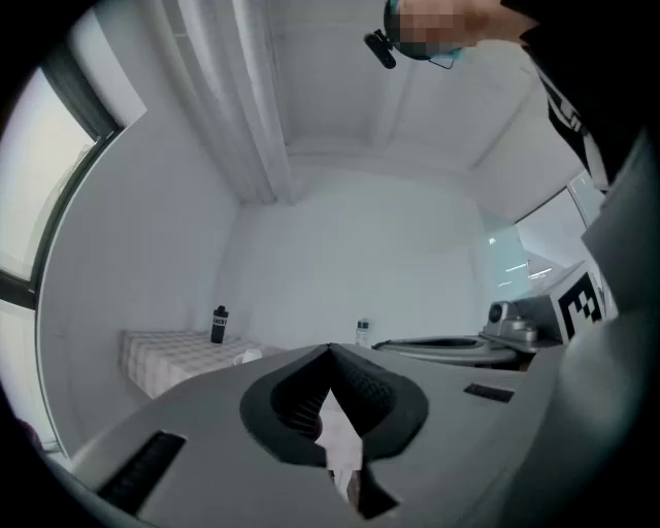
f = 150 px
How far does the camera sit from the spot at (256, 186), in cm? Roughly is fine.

111 cm

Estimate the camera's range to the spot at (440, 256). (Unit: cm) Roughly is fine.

121 cm

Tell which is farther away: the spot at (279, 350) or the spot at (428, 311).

the spot at (428, 311)

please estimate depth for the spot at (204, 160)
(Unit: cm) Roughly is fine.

76 cm

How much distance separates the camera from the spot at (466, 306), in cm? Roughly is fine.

107 cm

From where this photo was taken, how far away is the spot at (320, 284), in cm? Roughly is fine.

110 cm

